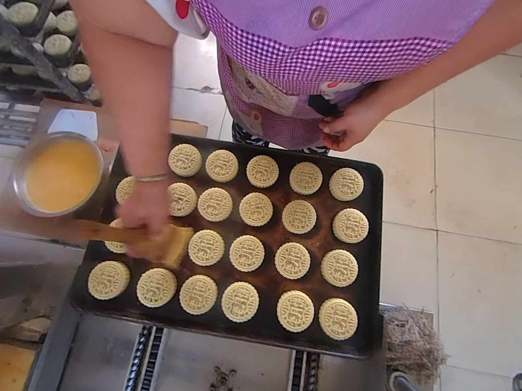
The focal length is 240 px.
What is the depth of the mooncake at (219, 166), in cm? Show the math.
Edges: (205, 166), (238, 166)
Real size ≈ 7.6 cm
Size in pixels = 238 − 205 = 33 px
Depth = focal length × real size ÷ size in pixels = 240 × 7.6 ÷ 33 = 55.3 cm
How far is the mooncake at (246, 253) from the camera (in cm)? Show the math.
Edges: (247, 234), (247, 272)
Real size ≈ 7.8 cm
Size in pixels = 272 − 234 = 38 px
Depth = focal length × real size ÷ size in pixels = 240 × 7.8 ÷ 38 = 49.3 cm
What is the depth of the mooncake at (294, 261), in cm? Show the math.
Edges: (292, 242), (292, 279)
Real size ≈ 7.8 cm
Size in pixels = 279 − 242 = 37 px
Depth = focal length × real size ÷ size in pixels = 240 × 7.8 ÷ 37 = 50.6 cm
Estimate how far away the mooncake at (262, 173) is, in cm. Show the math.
Edges: (262, 154), (262, 188)
Real size ≈ 7.6 cm
Size in pixels = 188 − 154 = 34 px
Depth = focal length × real size ÷ size in pixels = 240 × 7.6 ÷ 34 = 53.6 cm
